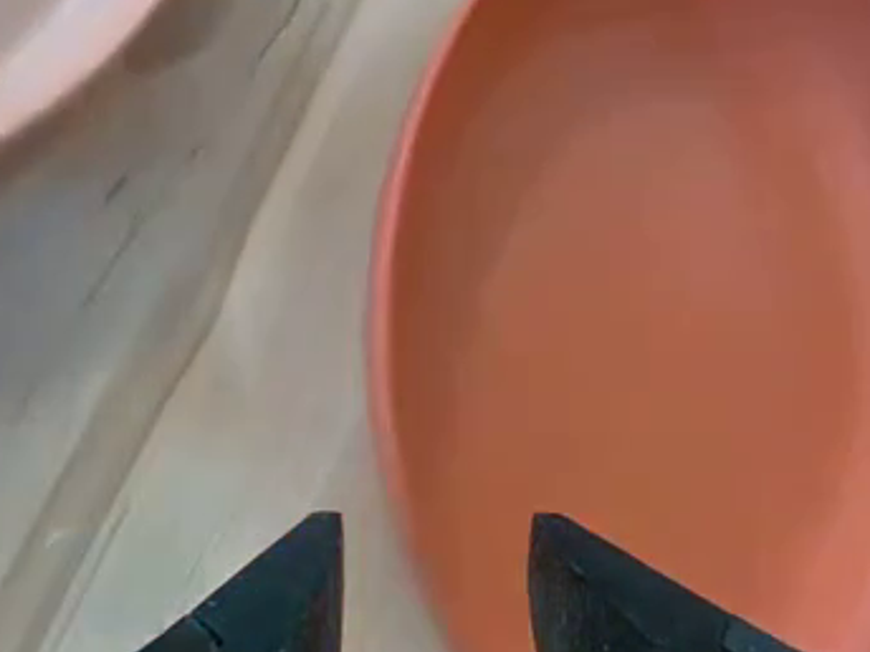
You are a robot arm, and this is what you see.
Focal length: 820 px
<question>remaining fingertip advance to the orange-red plate at (684, 360)? (Unit: cm)</question>
<answer>10 cm</answer>
<question>The gripper needs to line up with the orange-red plate at (684, 360); what side-to-side move does that take? (Unit: cm)</question>
<answer>right by 7 cm</answer>
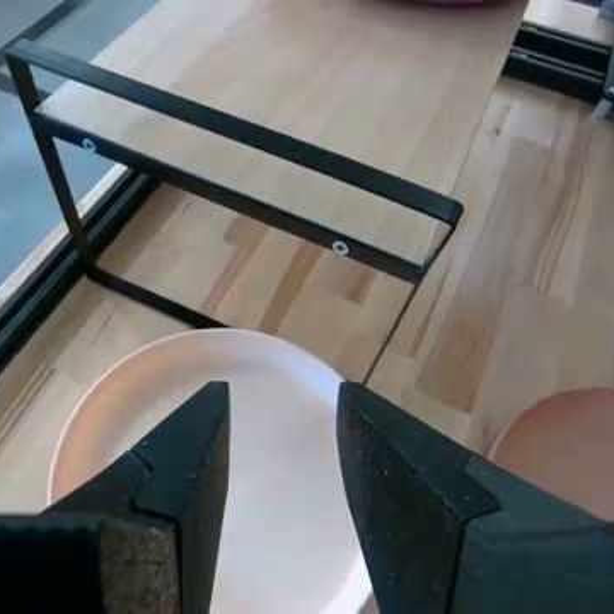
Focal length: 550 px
<question>remaining fingertip advance to the pale pink plate at (609, 446)? (Unit: cm)</question>
<answer>20 cm</answer>
<question>The gripper needs to line up with the pale pink plate at (609, 446); what side-to-side move does that take? (Unit: cm)</question>
<answer>right by 22 cm</answer>
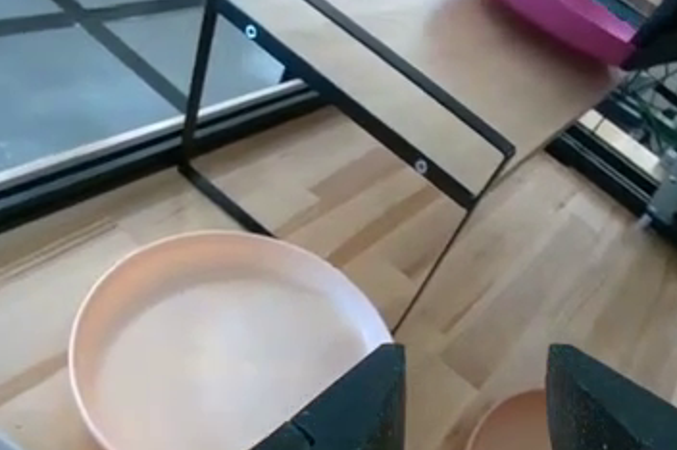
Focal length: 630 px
<question>remaining fingertip advance to the pale pink plate at (224, 325)? (Unit: cm)</question>
<answer>25 cm</answer>
<question>The gripper needs to line up with the pale pink plate at (224, 325); what side-to-side move does that take? (Unit: cm)</question>
<answer>left by 14 cm</answer>
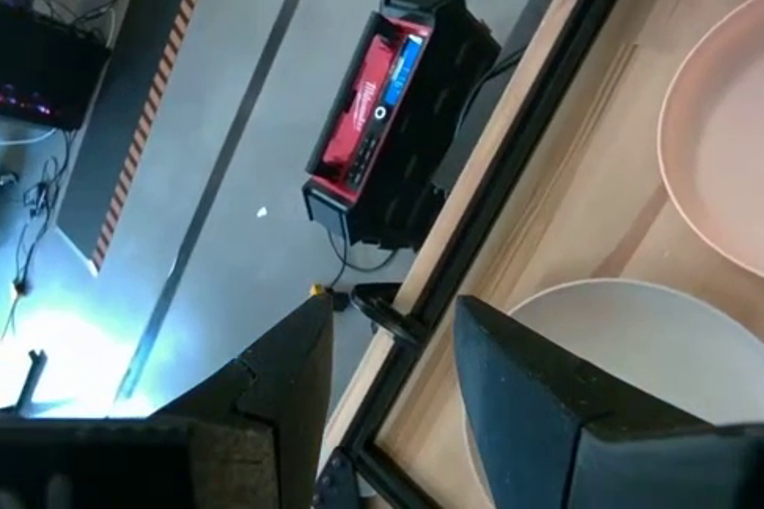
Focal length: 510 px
<question>remaining fingertip advance to the pale pink plate at (756, 113)? (Unit: cm)</question>
<answer>22 cm</answer>
<question>The gripper needs to line up with the pale pink plate at (756, 113); what side-to-side move does that take? (Unit: cm)</question>
<answer>right by 24 cm</answer>
